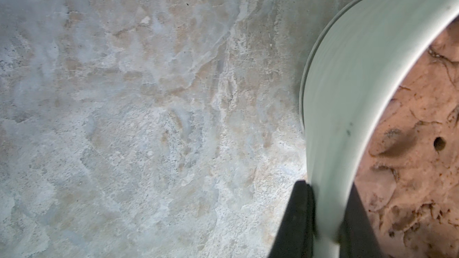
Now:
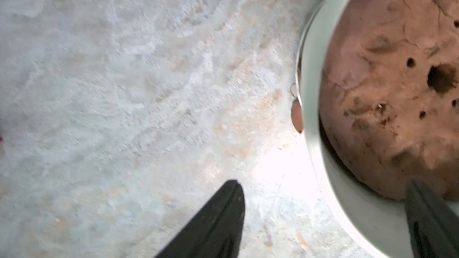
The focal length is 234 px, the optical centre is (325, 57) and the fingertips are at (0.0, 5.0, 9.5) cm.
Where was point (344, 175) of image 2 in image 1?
out of view
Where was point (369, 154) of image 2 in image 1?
[436, 257]
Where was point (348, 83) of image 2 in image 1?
[377, 204]
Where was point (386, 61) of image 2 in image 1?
[409, 161]
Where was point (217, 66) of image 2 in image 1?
[235, 188]
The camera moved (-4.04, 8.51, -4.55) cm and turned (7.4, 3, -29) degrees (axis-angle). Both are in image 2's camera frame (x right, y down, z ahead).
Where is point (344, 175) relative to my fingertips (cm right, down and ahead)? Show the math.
Match in image 1: out of view, so can't triangulate
Depth by eye ≈ 17.2 cm
Right of the camera ≈ 1.4 cm
Down from the camera ≈ 8.1 cm
Offset = (right, down, depth) − fingertips = (1.4, 8.1, 17.2) − (0.0, 5.0, 9.5) = (1.4, 3.1, 7.7) cm
Would the fingertips close on that exact spot? no
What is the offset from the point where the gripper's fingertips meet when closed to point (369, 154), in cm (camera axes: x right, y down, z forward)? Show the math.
Match in image 1: (436, 257)
Lens distortion: small
Without the rotation = (436, 257) rotated by (-7.4, -3, 29) degrees = (304, 344)
Disparity in y = 344 − 154 = 190 px
Pixels from centre = 344 − 57 = 287 px
Depth = (focal length × move down − pixels from centre × move ahead) / disparity = (234 × 8.51 − 287 × (-4.55)) / 190 = (1991.34 − (-1305.85)) / 190 = 3297.19 / 190 = 17.4 cm
Right of the camera ≈ 3.2 cm
Down from the camera ≈ 6.8 cm
Offset = (right, down, depth) − fingertips = (3.2, 6.8, 17.4) − (0.0, 5.0, 9.5) = (3.2, 1.8, 7.9) cm
Would the fingertips close on that exact spot? no
